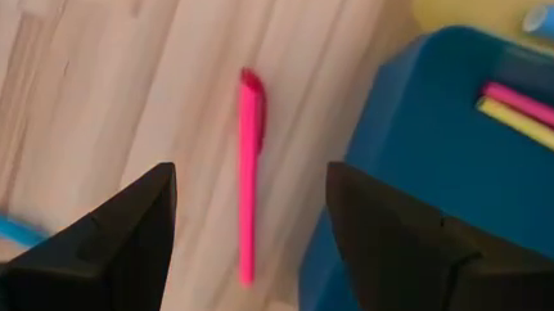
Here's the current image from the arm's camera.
How far are the gripper fingertips from the pink marker?

150 mm

